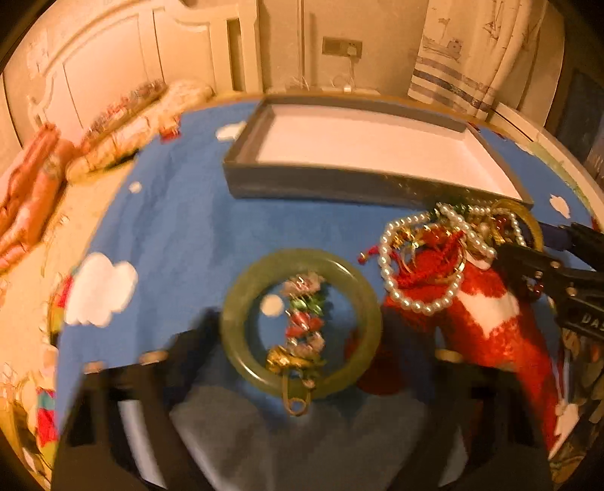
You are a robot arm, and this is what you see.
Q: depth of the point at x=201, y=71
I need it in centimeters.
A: 70.6 cm
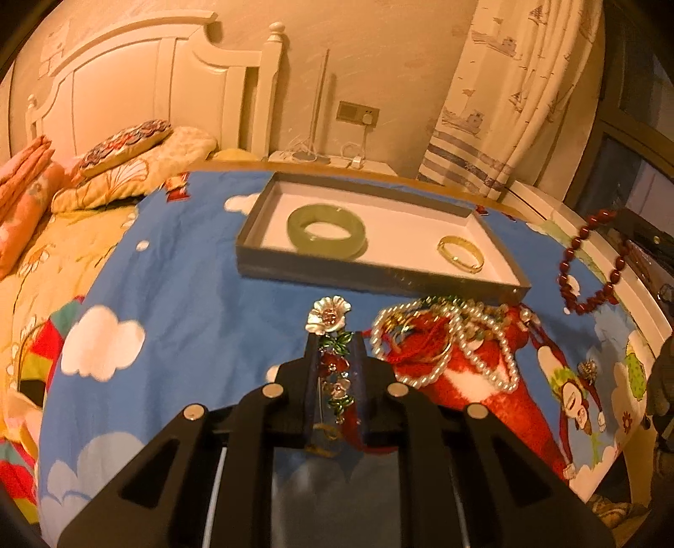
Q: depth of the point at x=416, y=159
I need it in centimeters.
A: 108.5 cm
